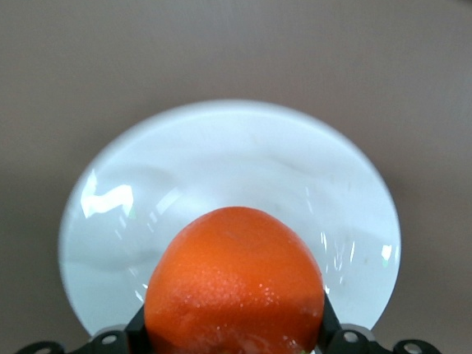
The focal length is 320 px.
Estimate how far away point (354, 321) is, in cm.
24.8
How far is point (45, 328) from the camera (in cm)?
25.7
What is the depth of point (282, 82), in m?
0.210
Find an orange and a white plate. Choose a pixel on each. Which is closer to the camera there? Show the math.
Orange: pixel (235, 295), depth ≈ 11.0 cm
White plate: pixel (199, 158), depth ≈ 20.6 cm
Compare the depths: 11.0 < 20.6
Closer to the camera: orange
